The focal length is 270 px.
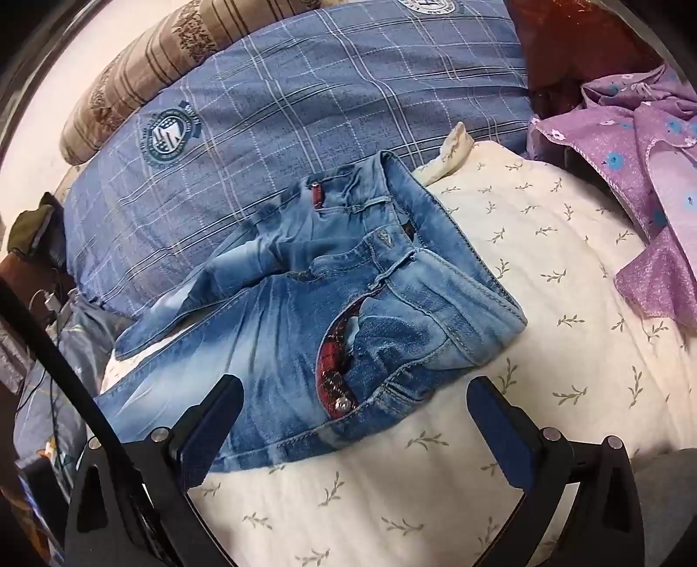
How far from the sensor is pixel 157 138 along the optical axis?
36.6 cm

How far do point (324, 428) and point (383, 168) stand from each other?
0.327 metres

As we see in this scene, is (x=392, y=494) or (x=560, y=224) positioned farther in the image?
(x=560, y=224)

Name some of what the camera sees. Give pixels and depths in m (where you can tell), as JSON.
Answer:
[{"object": "blue plaid quilt", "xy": [305, 109], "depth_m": 0.362}, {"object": "cream leaf-print sheet", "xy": [545, 271], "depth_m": 0.194}, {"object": "brown striped pillow", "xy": [144, 70]}]

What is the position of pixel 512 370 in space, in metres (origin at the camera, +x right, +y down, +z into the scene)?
(0.110, 0.050, 0.155)

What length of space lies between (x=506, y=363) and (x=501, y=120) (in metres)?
0.438

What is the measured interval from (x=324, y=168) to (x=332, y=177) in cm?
4.5

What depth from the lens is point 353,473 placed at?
0.488 feet

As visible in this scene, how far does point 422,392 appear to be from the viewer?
165mm

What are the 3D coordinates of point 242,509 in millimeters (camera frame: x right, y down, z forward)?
(-85, 164, 147)

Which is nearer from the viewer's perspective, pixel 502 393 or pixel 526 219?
pixel 502 393

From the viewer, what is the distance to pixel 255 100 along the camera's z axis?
1.135ft

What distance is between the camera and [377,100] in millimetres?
342

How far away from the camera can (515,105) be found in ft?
1.134

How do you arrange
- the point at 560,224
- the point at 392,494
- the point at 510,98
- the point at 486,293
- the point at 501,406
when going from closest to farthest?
the point at 501,406
the point at 392,494
the point at 486,293
the point at 560,224
the point at 510,98

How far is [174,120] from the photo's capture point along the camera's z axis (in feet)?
1.167

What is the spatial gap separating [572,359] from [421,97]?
413 millimetres

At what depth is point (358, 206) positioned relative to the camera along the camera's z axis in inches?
12.93
